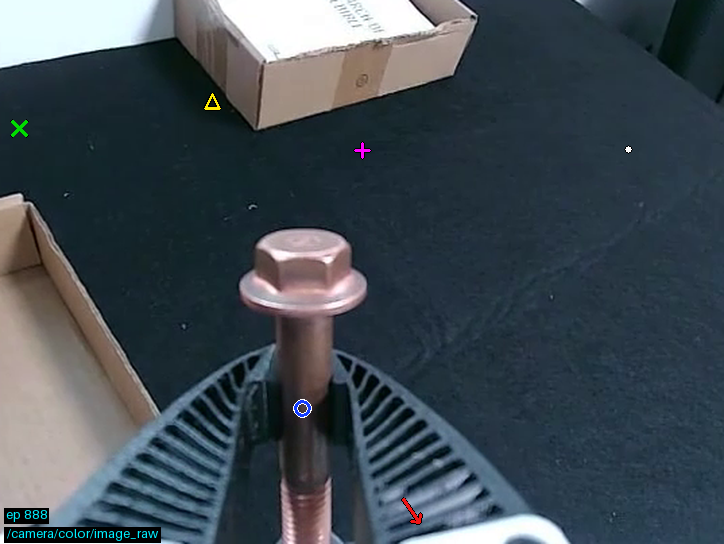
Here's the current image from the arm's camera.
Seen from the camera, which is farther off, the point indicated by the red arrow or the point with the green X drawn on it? point with the green X drawn on it
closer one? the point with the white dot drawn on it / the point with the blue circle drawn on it point with the blue circle drawn on it
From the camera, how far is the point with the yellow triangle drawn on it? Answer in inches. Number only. 19.3
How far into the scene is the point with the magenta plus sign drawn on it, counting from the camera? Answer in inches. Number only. 18.8
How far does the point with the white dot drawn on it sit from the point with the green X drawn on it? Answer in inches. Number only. 19.6
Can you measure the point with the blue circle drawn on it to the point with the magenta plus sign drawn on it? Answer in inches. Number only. 14.9
